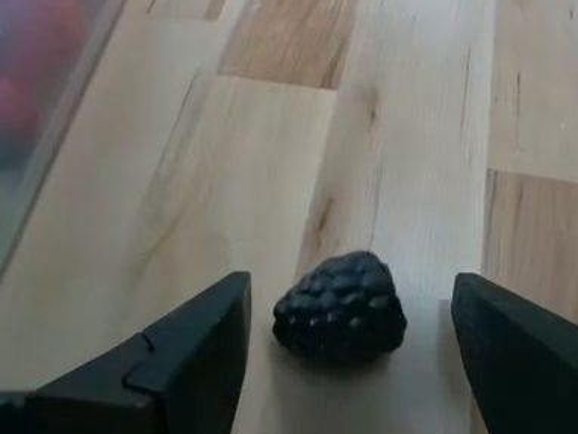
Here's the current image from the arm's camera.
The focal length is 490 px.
Which way, and how far, should the hand shift sideways to be centered on the small dark berry at (339, 307) (meters)? 0.006 metres left
